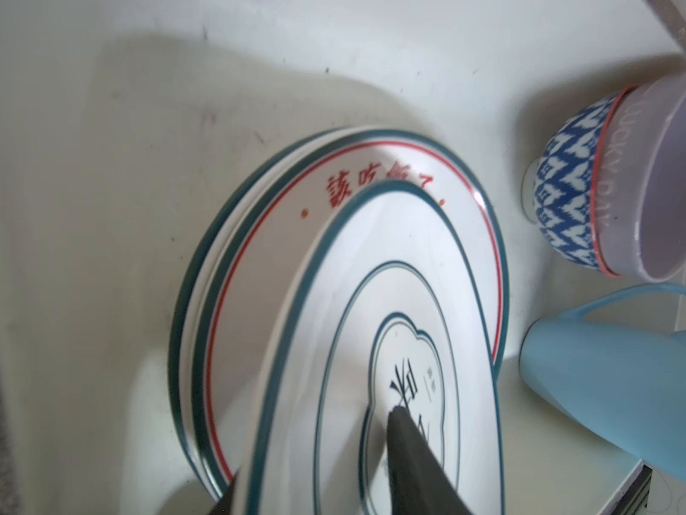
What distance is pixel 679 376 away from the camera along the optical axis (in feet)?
0.588

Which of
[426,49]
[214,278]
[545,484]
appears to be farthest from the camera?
[545,484]

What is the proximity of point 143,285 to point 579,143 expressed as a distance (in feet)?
0.774

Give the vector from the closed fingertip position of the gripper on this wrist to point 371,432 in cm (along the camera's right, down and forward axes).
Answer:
(1.2, 0.6, 0.7)

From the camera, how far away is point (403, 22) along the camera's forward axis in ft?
0.417

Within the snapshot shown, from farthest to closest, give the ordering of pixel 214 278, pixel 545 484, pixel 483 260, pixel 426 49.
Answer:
pixel 545 484 → pixel 483 260 → pixel 426 49 → pixel 214 278

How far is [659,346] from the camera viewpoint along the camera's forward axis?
19.6cm

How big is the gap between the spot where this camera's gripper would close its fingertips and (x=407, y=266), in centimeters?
6.3

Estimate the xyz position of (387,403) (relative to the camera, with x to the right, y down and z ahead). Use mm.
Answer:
(17, 53, 112)

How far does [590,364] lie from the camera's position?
0.700 ft

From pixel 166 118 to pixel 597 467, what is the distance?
1.049ft

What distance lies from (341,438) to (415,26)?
0.159m

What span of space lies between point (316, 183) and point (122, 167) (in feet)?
0.217

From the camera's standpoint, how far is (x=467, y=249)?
159 millimetres

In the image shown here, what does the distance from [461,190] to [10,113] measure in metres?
0.177

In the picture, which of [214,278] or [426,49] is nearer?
[214,278]

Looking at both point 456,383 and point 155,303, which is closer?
point 155,303

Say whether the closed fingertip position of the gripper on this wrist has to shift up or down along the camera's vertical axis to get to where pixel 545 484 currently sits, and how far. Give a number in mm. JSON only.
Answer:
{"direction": "down", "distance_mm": 87}

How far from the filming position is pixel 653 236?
0.207 metres

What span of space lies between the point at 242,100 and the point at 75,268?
8.2 centimetres

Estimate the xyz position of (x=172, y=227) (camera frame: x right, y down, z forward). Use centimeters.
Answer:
(-6.4, -1.0, 10.7)

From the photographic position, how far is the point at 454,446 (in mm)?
143

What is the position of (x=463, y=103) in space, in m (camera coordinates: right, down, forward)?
(0.074, -0.088, 0.179)

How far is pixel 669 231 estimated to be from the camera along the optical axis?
0.204 meters

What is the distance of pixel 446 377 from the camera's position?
0.469ft

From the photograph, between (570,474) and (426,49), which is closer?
(426,49)

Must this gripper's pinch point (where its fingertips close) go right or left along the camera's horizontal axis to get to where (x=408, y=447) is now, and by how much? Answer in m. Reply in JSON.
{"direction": "right", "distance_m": 0.019}
